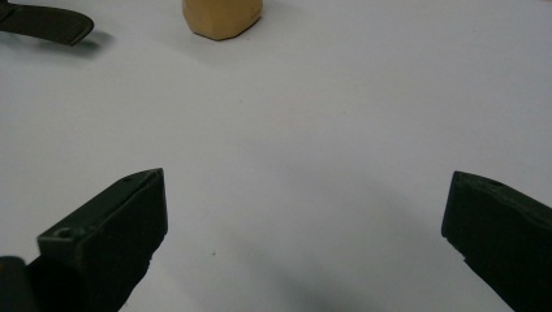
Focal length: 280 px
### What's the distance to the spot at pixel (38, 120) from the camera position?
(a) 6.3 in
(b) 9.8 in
b

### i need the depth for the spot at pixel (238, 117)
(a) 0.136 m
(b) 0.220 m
b

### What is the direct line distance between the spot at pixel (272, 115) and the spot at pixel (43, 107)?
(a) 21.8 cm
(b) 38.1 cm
a

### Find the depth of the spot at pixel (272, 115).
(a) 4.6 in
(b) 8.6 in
b

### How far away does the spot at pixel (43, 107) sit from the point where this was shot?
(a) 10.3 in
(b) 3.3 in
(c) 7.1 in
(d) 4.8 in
a

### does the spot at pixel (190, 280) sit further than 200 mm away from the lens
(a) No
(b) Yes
a

